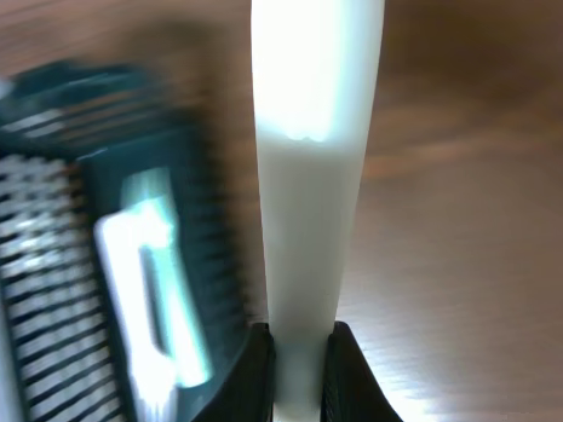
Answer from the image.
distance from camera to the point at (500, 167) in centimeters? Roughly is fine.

About 24 centimetres

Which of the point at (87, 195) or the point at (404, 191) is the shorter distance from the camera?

The point at (404, 191)

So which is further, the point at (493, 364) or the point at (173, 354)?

The point at (173, 354)

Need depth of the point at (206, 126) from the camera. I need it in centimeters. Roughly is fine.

About 29 centimetres

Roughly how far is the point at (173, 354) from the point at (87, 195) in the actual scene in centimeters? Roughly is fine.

About 14 centimetres

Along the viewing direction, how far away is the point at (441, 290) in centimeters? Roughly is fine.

About 25 centimetres

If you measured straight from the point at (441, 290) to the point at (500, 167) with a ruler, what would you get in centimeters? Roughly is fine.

About 9 centimetres

